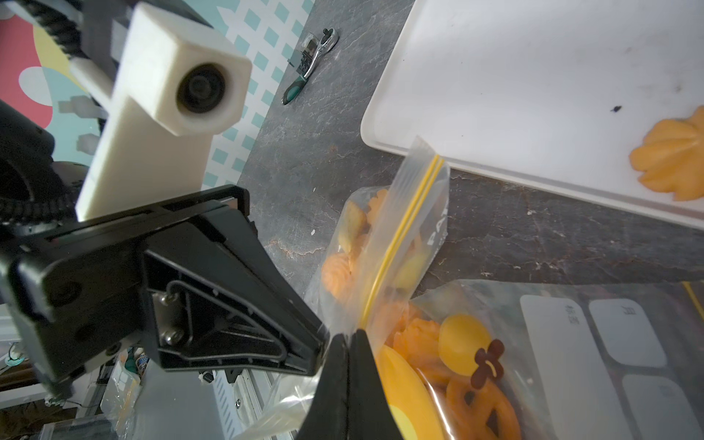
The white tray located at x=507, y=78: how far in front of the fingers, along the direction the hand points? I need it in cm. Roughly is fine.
16
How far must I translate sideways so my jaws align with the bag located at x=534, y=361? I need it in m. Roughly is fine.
right: 0.09
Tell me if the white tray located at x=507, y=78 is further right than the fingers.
Yes.
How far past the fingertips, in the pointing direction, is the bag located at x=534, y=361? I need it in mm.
13
